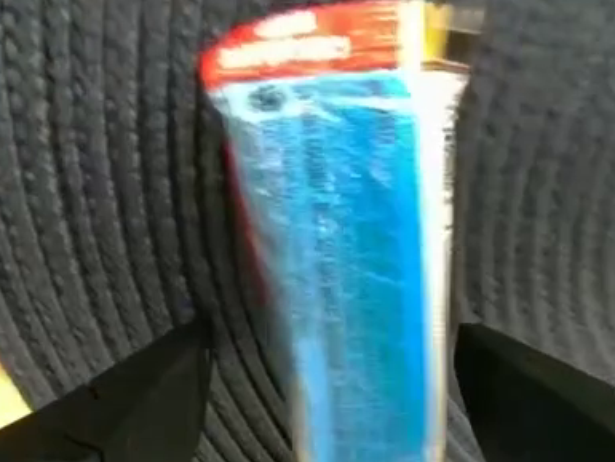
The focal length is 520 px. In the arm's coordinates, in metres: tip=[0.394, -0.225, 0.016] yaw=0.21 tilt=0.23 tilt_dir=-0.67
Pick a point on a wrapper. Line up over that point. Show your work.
Wrapper: at (336, 77)
Going straight down, the gripper lands at: (343, 347)
Error right in the image ≈ -0.006 m
Error up in the image ≈ 0.058 m
Image right, in the arm's axes = (cos(yaw), sin(yaw)) = (cos(0.21), sin(0.21)) = (0.978, 0.208)
Image up, in the arm's axes = (-sin(yaw), cos(yaw)) = (-0.208, 0.978)
Move = error right · image right + error up · image up = -0.006 · (0.978, 0.208) + 0.058 · (-0.208, 0.978) = (-0.018, 0.055) m
New position = tip + move = (0.394, -0.225) + (-0.018, 0.055) = (0.376, -0.170) m
Length of the move = √((-0.018)² + 0.055²) = 0.058 m
Lined up before moving (within 0.02 m)? 0.058 ≥ 0.02, so no
